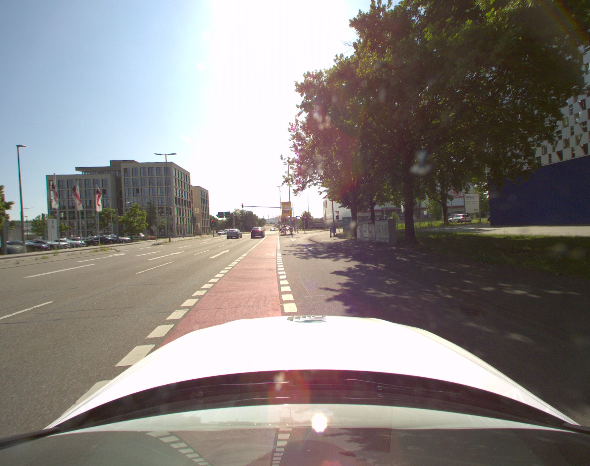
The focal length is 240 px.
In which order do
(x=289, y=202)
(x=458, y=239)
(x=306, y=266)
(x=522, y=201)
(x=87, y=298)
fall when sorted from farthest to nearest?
(x=289, y=202) → (x=522, y=201) → (x=458, y=239) → (x=306, y=266) → (x=87, y=298)

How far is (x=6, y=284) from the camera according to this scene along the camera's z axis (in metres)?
7.35

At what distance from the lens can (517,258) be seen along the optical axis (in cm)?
730

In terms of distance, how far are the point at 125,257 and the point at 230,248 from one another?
6.89 meters

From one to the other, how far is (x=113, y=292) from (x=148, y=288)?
76 cm

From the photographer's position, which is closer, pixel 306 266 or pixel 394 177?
pixel 306 266

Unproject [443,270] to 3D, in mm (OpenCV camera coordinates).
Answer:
(4392, 1084, 6891)

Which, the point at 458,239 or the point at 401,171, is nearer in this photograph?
the point at 401,171

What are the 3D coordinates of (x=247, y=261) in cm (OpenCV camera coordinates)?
(-218, 128, 1108)

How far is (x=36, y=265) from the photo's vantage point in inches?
445

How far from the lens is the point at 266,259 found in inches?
454

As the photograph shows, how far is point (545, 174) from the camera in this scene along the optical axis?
59.5ft

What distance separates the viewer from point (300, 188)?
2523 cm

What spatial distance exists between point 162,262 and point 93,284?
460 centimetres

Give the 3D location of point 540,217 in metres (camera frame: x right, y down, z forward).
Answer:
(20.19, -1.25, 18.79)

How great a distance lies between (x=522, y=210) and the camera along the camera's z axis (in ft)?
66.2

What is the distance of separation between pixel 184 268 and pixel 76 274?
3571mm

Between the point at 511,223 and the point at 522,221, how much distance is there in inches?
39.8

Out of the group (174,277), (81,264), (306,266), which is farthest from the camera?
(81,264)

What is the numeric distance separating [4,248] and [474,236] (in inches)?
1613

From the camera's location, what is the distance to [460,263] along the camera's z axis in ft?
25.6

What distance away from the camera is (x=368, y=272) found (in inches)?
300

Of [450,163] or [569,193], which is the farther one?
[569,193]
